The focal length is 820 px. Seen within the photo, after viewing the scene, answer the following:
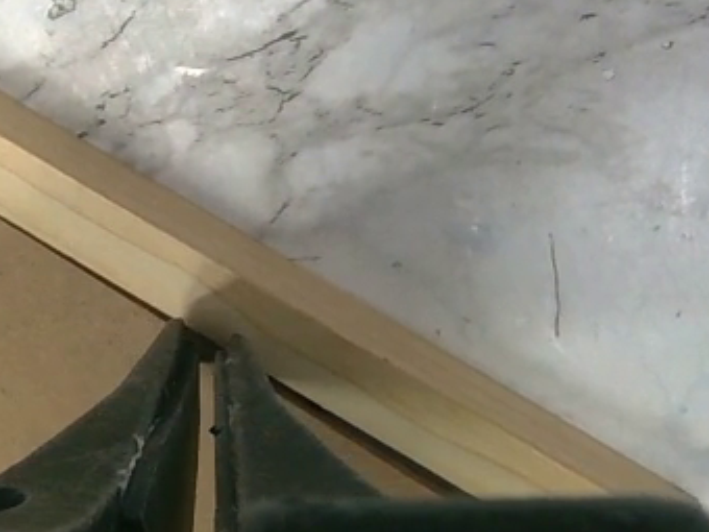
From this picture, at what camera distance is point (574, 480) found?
0.507 ft

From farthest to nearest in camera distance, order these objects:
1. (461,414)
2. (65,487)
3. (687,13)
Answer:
(461,414) → (687,13) → (65,487)

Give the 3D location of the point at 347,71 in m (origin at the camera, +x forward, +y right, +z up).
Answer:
(0.141, -0.001, 0.033)

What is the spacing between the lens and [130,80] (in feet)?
0.482

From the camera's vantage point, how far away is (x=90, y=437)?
93 millimetres

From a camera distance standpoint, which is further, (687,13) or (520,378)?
(520,378)

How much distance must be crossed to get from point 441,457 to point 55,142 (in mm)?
94

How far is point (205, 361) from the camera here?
0.157 meters

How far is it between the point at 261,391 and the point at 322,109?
55 millimetres

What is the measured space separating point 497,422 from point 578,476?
0.017 metres

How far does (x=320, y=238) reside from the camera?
0.507 feet

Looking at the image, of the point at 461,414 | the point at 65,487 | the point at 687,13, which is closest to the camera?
the point at 65,487

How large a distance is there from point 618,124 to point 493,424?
5.6 cm

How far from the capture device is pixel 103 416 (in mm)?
100

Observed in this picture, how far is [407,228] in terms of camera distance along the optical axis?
0.151m

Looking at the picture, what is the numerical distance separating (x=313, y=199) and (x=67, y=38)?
5.5 cm

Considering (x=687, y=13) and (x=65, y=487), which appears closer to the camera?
(x=65, y=487)

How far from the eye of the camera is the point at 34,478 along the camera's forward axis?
80 millimetres

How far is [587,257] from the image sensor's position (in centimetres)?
14.8

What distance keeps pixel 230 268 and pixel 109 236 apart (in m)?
0.024

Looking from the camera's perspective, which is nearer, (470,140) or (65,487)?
(65,487)

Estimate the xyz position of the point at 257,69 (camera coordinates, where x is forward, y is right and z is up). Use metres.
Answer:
(0.143, -0.017, 0.035)

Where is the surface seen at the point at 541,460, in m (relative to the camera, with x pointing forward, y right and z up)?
(0.153, 0.033, -0.035)
